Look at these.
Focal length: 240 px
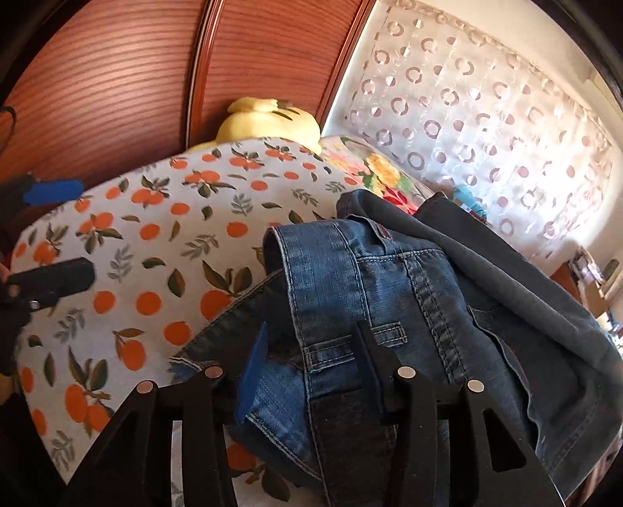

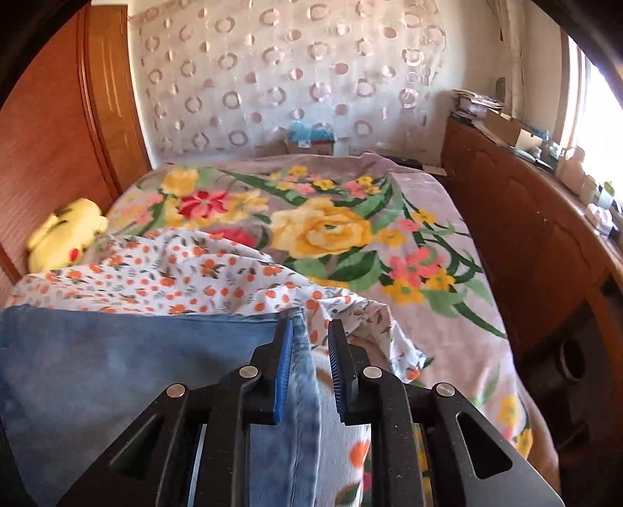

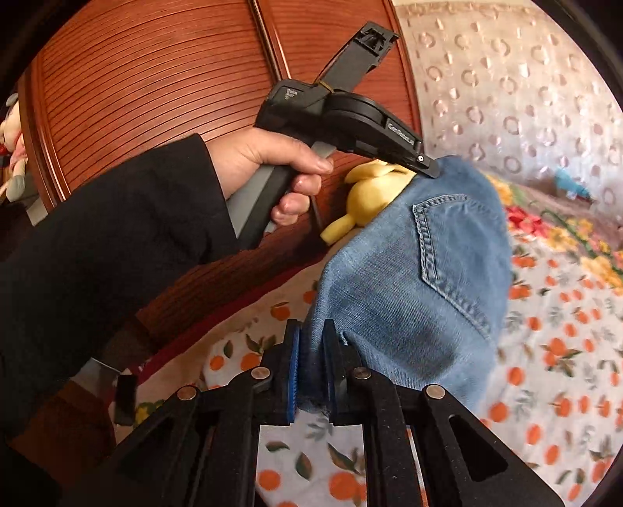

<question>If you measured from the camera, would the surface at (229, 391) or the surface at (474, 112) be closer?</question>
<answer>the surface at (229, 391)</answer>
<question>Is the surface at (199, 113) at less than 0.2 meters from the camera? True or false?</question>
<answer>false</answer>
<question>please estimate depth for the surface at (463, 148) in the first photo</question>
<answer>1.4 meters</answer>
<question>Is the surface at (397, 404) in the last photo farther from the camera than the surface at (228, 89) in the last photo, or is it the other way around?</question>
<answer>the surface at (228, 89) in the last photo</answer>
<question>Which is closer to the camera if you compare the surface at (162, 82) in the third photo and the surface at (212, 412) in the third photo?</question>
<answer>the surface at (212, 412) in the third photo</answer>
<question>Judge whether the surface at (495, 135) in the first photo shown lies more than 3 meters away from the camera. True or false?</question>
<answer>false</answer>
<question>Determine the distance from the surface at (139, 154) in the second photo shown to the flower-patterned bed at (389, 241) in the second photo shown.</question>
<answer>2.1 meters</answer>
